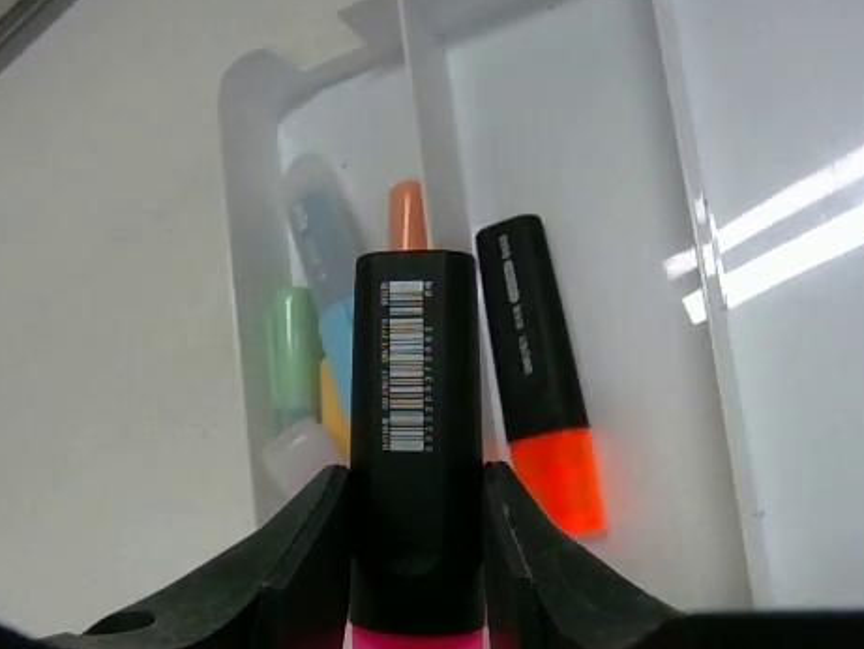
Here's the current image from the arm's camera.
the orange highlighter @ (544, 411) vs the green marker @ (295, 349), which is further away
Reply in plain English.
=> The green marker is more distant.
